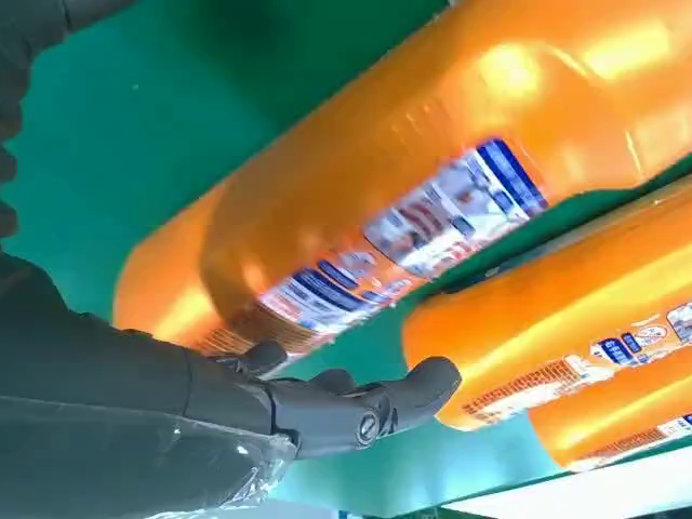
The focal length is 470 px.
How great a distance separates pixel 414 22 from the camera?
17.6 cm

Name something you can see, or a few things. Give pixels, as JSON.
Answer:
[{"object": "blue-and-white label", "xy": [442, 184]}]

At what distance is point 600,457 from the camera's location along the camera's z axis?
0.34 metres

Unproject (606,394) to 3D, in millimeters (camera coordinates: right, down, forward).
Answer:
(176, 91, 316)

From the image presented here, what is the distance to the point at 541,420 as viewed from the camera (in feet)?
1.12

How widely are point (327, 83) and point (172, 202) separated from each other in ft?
0.33

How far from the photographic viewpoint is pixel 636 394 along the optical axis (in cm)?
30.8

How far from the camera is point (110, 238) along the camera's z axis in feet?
0.84

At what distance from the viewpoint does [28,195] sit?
0.746 ft

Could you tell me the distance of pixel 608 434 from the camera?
31.9cm

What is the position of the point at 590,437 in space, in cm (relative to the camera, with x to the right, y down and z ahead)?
(16.9, 12.3, 32.3)

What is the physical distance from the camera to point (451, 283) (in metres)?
0.29
